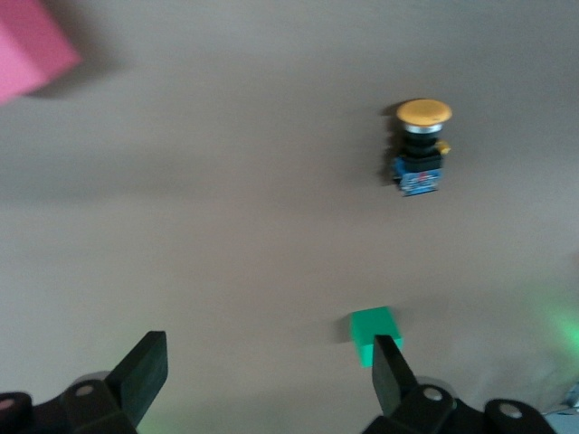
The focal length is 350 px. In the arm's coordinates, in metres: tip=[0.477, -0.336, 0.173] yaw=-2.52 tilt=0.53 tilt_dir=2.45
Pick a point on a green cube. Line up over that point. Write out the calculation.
Green cube: pixel (368, 323)
Where the gripper would land: (248, 176)
Offset right in the image ≈ 0.132 m
Offset up in the image ≈ -0.215 m
Image right, in the arm's axes = (cos(yaw), sin(yaw)) = (cos(-2.52), sin(-2.52)) = (-0.813, -0.582)
Image up, in the arm's axes = (-sin(yaw), cos(yaw)) = (0.582, -0.813)
Move = offset right × image right + offset up × image up = 0.132 × (-0.813, -0.582) + (-0.215) × (0.582, -0.813) = (-0.232, 0.098) m
Target = tip + move = (0.477, -0.336) + (-0.232, 0.098) = (0.245, -0.238) m
Distance to move = √((-0.232)² + 0.098²) = 0.252 m
Lined up before moving (within 0.02 m)? 0.252 ≥ 0.02, so no
